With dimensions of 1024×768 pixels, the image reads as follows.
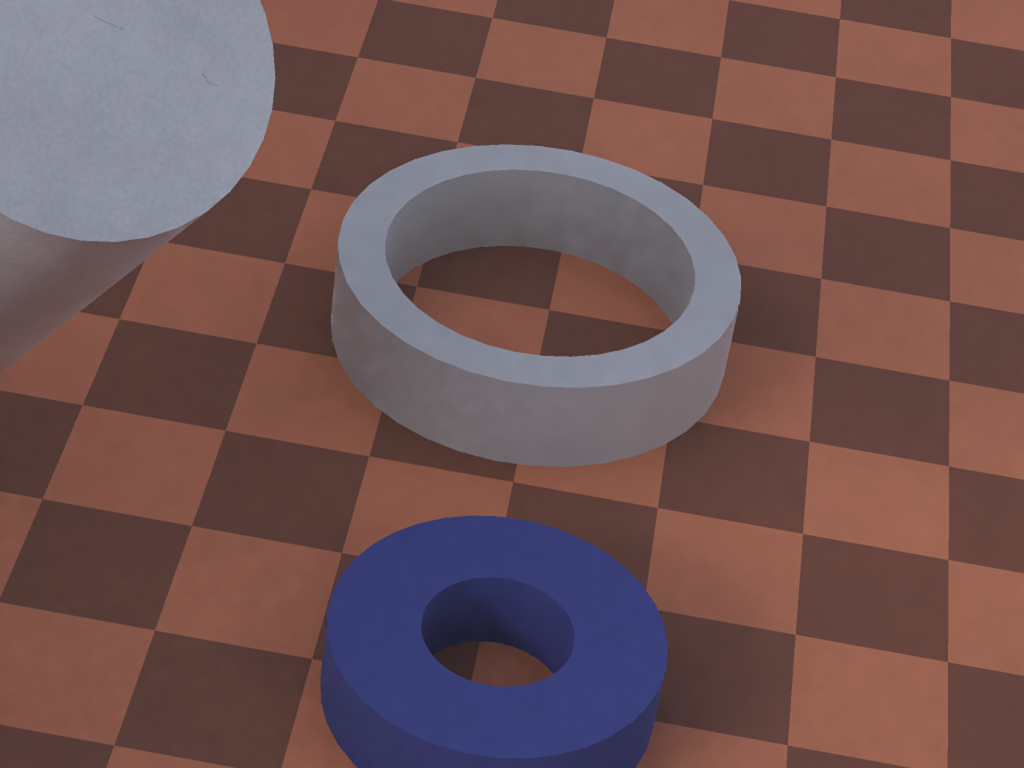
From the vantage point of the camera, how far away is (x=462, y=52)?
2.446 feet

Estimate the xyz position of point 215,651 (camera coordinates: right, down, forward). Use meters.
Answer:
(-0.063, 0.056, 0.548)

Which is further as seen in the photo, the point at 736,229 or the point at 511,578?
the point at 736,229

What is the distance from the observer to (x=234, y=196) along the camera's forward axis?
677 millimetres

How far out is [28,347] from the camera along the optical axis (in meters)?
0.509

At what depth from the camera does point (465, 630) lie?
1.826 feet

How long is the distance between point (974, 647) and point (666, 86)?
0.228m

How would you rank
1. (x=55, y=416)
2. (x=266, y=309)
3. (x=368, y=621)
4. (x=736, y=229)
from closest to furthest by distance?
(x=368, y=621), (x=55, y=416), (x=266, y=309), (x=736, y=229)

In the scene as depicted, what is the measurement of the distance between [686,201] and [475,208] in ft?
0.177

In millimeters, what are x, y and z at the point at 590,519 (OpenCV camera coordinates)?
(18, 31, 595)

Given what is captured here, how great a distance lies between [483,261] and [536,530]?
125 millimetres

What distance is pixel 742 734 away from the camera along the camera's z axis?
0.547 meters

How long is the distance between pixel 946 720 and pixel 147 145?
228mm

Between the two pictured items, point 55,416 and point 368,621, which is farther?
point 55,416

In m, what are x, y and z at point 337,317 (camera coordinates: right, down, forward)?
(-0.042, -0.016, 0.627)

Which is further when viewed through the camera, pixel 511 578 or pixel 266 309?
pixel 266 309

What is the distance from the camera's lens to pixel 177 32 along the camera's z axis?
440 mm

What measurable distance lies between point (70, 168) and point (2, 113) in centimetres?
1.4

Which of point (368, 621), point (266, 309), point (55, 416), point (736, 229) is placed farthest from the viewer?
point (736, 229)

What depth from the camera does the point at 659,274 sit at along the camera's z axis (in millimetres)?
658

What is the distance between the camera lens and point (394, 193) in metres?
0.645

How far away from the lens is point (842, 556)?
0.595 meters

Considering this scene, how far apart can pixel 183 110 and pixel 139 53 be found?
1.2 cm
